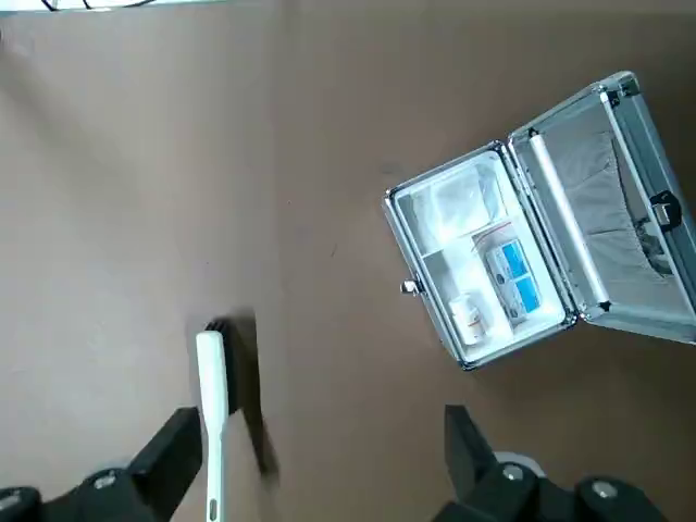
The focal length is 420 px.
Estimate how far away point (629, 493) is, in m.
0.088
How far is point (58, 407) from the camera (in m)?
0.665
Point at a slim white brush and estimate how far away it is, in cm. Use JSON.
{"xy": [209, 342], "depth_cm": 59.8}
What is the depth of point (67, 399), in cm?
66.3
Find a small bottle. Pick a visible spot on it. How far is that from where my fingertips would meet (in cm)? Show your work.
Where the fingertips would meet: at (326, 410), depth ≈ 15.6 cm
Small bottle: at (464, 312), depth ≈ 53.4 cm
Ahead = object depth − fingertip depth = 53.4 − 15.6 = 37.8 cm
Right of the fingertips ≈ 15.5 cm
Down from the fingertips ≈ 0.9 cm
Total distance = √(ahead² + right² + down²) = √(37.8² + 15.5² + 0.9²) = 40.9 cm
